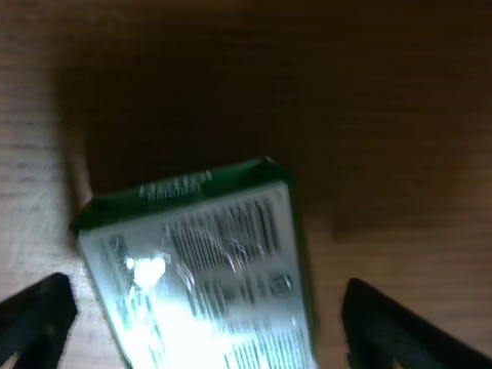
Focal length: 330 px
**Is the separation between the box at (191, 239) and the tool tip below 0.041 m? Write 1 for yes and 0 for no.**
1

